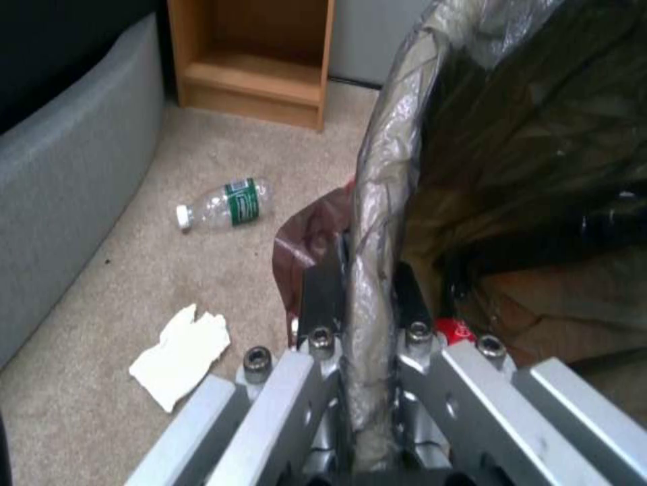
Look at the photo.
**Question:** distance from the surface at [130, 104] to the surface at [385, 57]?
Options: 81.3 centimeters | 115.8 centimeters | 164.9 centimeters
**Answer:** 81.3 centimeters

**Question:** Quick one: depth of the surface at [234, 321]?
Options: 147.5 centimeters | 87.4 centimeters | 30.7 centimeters | 51.8 centimeters
**Answer:** 51.8 centimeters

**Question:** Out of the surface at [130, 104] and the surface at [385, 57], which one is the farther away?
Options: the surface at [130, 104] | the surface at [385, 57]
**Answer:** the surface at [385, 57]

